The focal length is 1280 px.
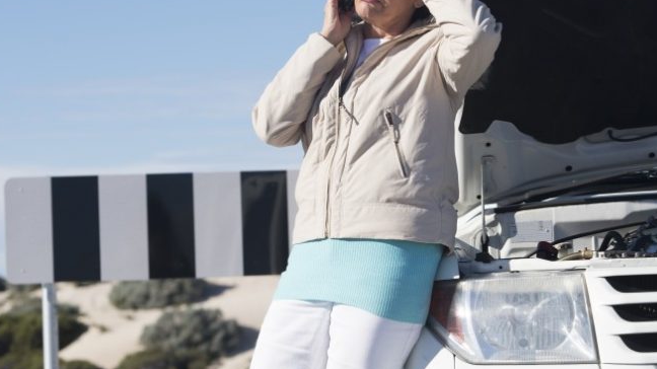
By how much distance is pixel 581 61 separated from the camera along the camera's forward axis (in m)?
4.81

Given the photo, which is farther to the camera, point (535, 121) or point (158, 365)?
point (158, 365)

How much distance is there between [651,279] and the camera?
10.8ft

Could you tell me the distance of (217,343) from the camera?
48.8 ft

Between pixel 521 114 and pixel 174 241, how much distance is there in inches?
79.2

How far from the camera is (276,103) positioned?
143 inches

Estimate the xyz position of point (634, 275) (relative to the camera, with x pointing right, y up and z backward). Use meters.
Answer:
(0.78, -0.23, -3.24)

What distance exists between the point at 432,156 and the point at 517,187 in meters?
1.44

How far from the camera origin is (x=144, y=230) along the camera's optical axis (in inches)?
238

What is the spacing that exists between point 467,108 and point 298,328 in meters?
1.50

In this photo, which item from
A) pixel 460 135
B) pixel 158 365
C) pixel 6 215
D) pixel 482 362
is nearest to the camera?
pixel 482 362

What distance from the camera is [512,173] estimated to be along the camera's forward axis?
4.73m

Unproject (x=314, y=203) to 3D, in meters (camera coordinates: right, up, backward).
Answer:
(-0.04, -0.05, -3.45)

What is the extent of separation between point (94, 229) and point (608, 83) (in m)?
2.52

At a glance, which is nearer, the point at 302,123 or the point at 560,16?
the point at 302,123

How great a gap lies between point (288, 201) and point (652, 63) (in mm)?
1970

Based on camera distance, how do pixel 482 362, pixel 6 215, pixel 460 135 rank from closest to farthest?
pixel 482 362, pixel 460 135, pixel 6 215

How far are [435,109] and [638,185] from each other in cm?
151

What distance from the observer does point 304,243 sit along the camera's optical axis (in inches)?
137

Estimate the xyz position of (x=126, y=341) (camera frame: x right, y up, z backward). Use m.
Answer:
(-2.53, -1.96, -15.99)

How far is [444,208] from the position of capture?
3402 millimetres

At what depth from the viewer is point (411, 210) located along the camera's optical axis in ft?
10.9

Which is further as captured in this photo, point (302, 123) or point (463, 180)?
point (463, 180)
